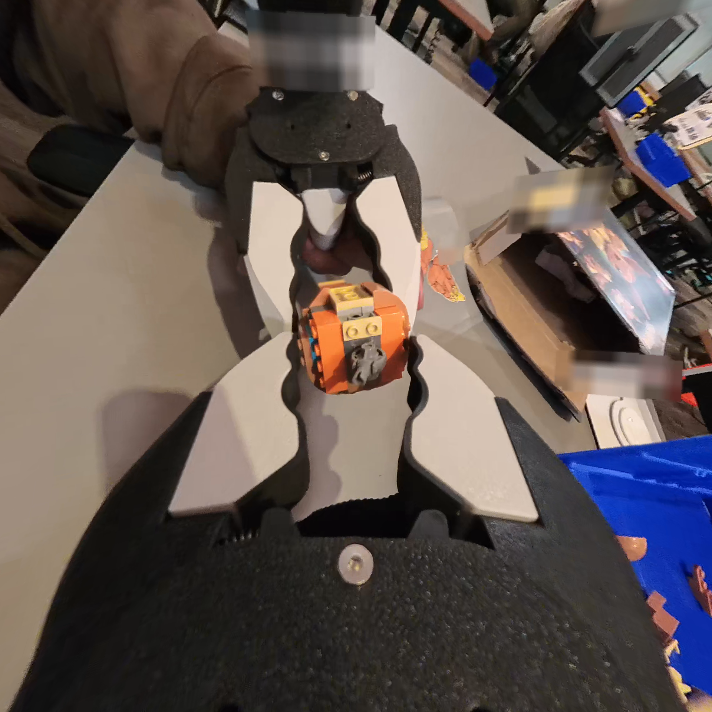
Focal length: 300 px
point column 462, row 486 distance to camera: 0.067 m.
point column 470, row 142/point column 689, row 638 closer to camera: Point column 689, row 638.
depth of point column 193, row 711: 0.036 m.
